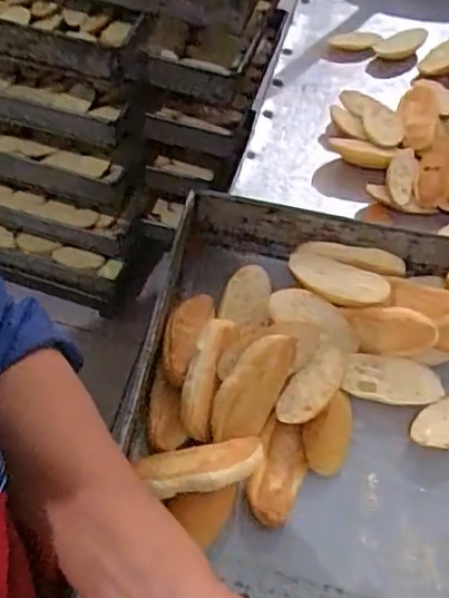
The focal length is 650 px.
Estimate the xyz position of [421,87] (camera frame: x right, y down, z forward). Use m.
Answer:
(0.219, -0.237, 0.746)

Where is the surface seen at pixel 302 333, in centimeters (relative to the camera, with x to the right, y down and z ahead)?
(6.1, 2.7, 51.7)

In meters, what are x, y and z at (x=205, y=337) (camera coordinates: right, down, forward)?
(-0.015, 0.029, 0.489)

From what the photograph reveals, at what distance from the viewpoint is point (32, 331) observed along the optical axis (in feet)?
1.225

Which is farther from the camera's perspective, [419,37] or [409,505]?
[419,37]

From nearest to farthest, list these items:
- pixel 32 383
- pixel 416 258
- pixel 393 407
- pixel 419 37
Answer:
pixel 32 383 < pixel 393 407 < pixel 416 258 < pixel 419 37

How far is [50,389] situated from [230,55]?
65.0 centimetres

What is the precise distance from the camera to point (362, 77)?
77.7 centimetres

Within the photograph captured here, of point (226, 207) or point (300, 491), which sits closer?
point (300, 491)

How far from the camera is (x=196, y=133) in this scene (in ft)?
3.131

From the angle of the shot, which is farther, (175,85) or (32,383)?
(175,85)

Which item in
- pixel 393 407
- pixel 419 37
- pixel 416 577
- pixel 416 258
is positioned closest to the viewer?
pixel 416 577

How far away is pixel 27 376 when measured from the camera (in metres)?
0.346

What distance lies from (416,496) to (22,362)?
308mm

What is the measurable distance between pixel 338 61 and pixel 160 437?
0.540m

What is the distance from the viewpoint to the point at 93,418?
34.4cm

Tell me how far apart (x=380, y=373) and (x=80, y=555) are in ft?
1.000

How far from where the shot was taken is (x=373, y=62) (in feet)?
2.579

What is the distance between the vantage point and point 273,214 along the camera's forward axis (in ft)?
1.853

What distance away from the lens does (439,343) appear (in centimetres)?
53.9

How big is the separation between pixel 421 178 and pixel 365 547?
0.360m

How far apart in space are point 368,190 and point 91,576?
0.476 m

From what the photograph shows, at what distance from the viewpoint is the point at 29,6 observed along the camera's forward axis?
0.859 meters
